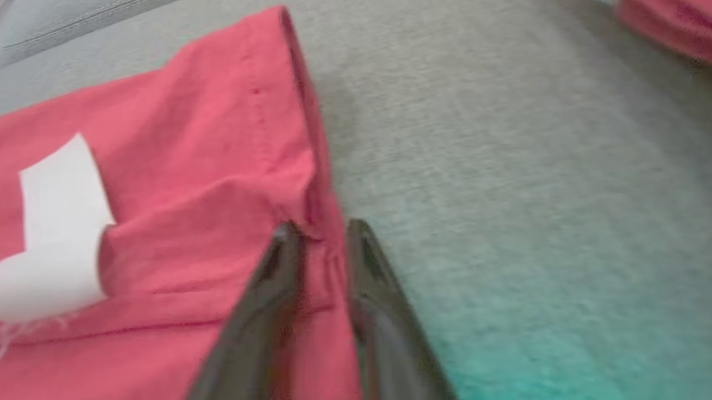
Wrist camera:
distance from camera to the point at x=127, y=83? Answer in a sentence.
I'd say 13.8 centimeters.
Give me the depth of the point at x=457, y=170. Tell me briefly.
Close to 10.7 centimeters.
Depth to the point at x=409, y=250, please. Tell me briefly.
9.5 centimeters from the camera.
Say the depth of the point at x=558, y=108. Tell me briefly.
Somewhere near 11.6 centimeters.
